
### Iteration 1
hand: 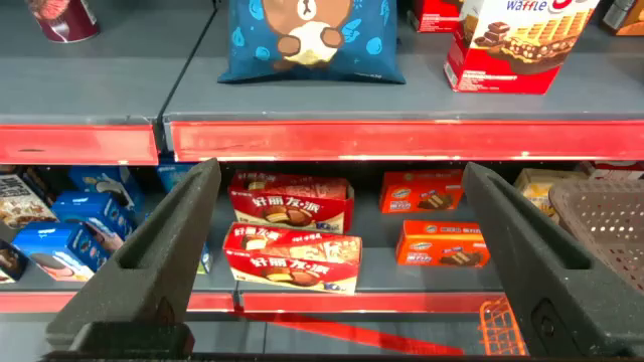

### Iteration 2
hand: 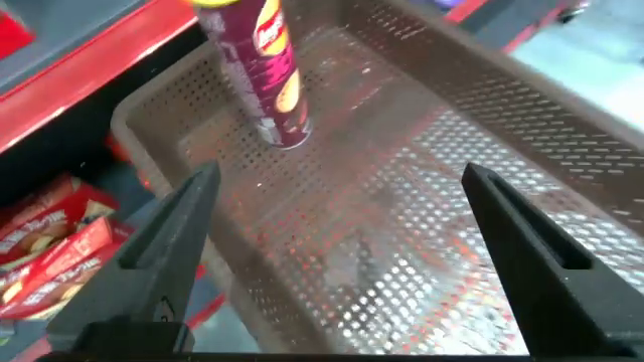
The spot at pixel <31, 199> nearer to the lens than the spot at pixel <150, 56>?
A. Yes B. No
B
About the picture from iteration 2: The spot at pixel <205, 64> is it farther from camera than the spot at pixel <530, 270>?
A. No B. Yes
B
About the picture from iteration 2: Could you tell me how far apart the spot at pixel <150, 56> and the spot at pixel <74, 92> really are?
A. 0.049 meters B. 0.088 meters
B
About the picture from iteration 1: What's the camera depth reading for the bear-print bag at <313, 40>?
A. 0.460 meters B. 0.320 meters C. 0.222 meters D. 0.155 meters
B
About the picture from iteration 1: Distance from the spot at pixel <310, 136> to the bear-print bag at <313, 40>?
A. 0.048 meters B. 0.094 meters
B
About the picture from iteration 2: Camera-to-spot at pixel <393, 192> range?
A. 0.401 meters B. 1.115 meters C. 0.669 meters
A
